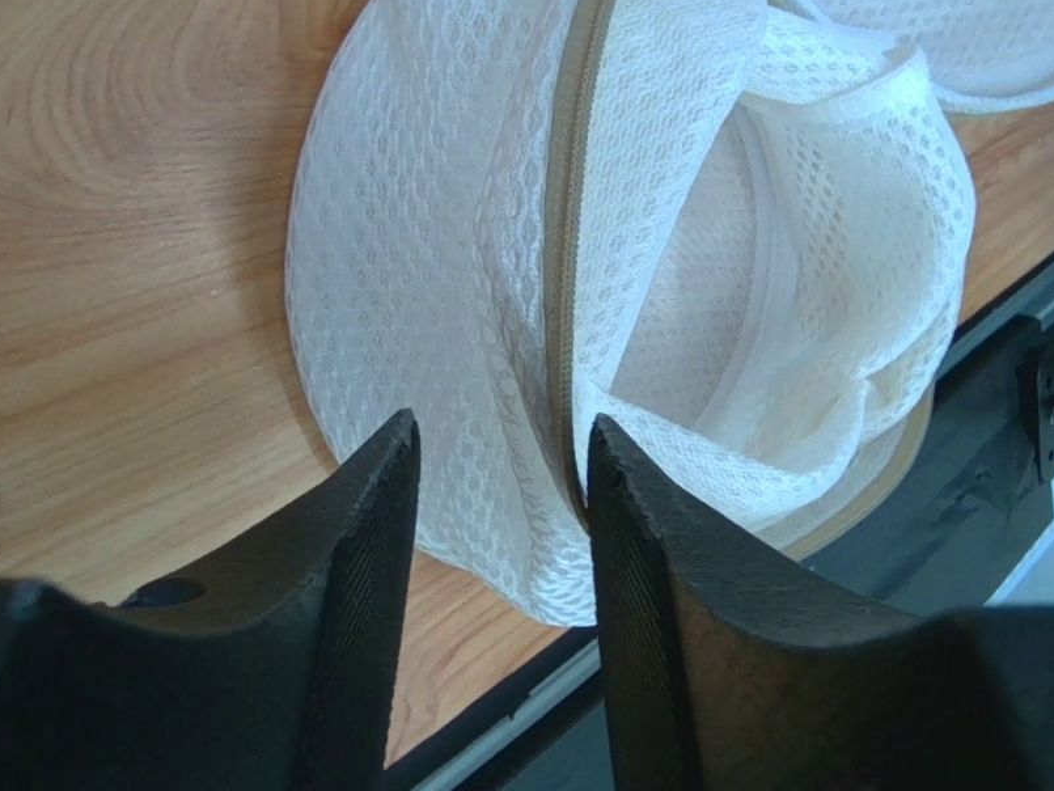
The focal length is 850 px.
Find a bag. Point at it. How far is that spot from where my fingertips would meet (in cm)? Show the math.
Where the fingertips would meet: pixel (501, 436), depth ~ 14.9 cm
Bag: pixel (630, 210), depth ~ 14.8 cm
Ahead = object depth - fingertip depth = 14.8 - 14.9 = -0.1 cm
Right of the fingertips ~ 2.3 cm
Down from the fingertips ~ -3.9 cm
Distance = sqrt(ahead**2 + right**2 + down**2) = sqrt((-0.1)**2 + 2.3**2 + (-3.9)**2) = 4.5 cm
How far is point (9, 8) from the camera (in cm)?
14.3
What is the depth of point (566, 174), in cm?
13.6
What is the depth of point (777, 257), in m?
0.235
